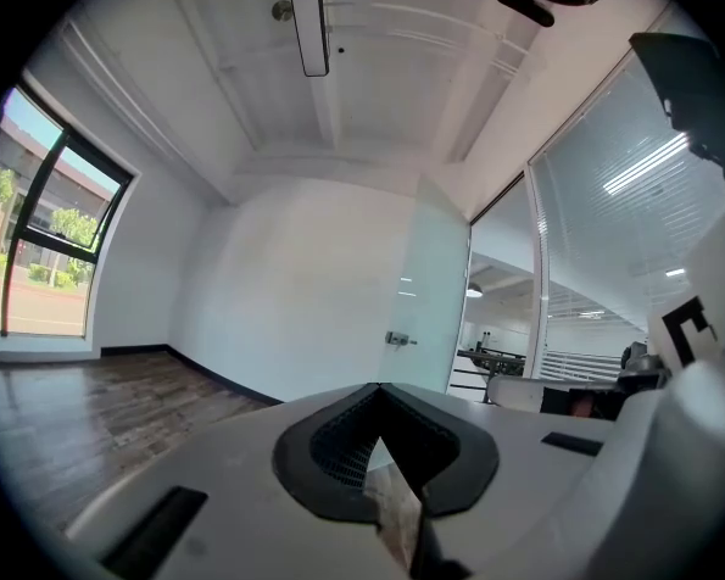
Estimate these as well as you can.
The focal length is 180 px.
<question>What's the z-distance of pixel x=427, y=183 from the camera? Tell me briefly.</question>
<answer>Roughly 1.32 m.</answer>
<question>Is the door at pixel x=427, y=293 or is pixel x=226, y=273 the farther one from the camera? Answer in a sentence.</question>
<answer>Pixel x=226, y=273 sits farther back.</answer>
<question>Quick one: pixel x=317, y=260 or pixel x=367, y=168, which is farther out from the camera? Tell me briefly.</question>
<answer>pixel x=367, y=168</answer>
